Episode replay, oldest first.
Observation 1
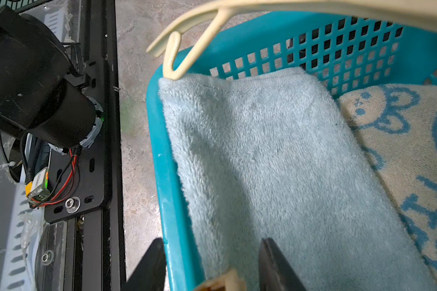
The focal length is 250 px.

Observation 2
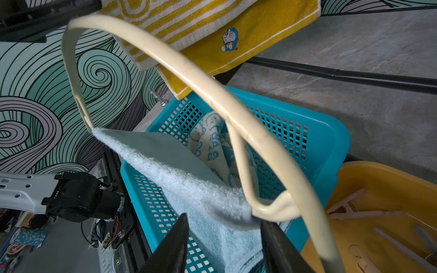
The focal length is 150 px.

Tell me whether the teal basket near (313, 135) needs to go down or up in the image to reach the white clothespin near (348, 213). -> Down.
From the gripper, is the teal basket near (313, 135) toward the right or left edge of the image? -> Right.
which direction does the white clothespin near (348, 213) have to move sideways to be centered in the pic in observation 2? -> Left.
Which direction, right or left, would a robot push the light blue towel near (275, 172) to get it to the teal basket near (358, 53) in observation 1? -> Right.
